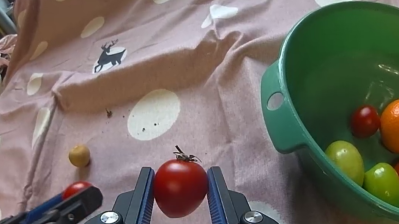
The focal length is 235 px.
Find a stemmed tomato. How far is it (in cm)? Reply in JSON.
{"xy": [181, 187], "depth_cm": 10.7}
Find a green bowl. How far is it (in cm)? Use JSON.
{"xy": [281, 84], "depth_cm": 13.9}
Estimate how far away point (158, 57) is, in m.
0.287
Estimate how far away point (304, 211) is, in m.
0.141
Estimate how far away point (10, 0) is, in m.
1.010
